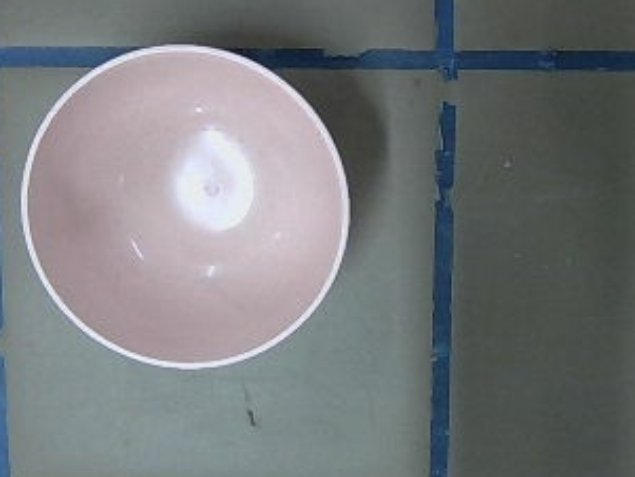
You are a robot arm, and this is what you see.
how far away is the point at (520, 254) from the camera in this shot 51.5 centimeters from the camera.
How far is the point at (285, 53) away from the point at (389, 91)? I'd say 5.7 centimeters.
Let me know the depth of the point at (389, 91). The point at (389, 91) sits about 50.3 centimeters away.
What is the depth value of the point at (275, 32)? 50.0 centimeters.
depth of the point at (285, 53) That's 50.2 centimeters.
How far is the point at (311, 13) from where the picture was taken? Depth: 49.7 centimeters.
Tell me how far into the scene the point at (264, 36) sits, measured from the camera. That's 50.1 centimeters.
